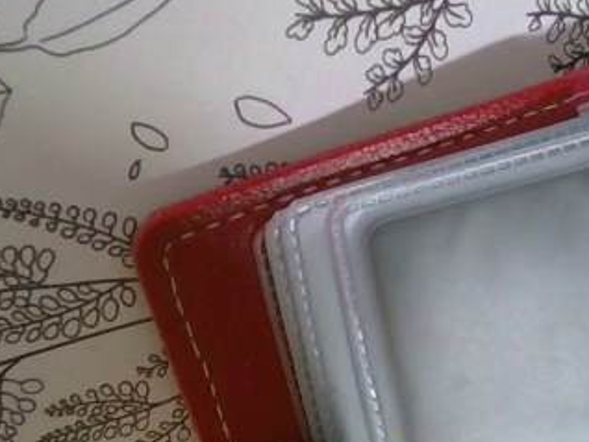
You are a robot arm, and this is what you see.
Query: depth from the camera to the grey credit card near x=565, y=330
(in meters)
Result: 0.098 m
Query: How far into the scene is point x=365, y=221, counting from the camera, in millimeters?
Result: 85 mm
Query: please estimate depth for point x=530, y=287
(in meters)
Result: 0.095 m
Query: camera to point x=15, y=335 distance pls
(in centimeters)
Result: 8.0 cm
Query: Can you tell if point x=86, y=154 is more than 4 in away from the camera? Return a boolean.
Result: false
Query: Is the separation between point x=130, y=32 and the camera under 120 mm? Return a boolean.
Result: true
